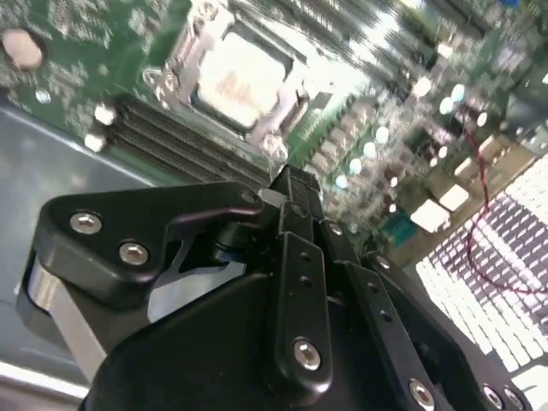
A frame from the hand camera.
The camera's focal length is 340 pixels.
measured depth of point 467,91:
210 mm
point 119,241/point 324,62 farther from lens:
point 324,62
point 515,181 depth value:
201 mm
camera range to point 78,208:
74 mm
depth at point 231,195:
110 mm
